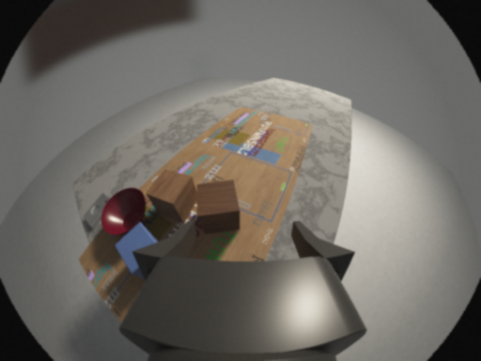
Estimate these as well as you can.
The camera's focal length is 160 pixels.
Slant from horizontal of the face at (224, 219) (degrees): 90
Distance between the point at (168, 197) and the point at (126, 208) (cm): 11.7
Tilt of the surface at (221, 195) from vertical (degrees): 90
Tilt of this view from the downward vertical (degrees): 44
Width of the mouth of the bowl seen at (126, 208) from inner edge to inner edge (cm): 8.8
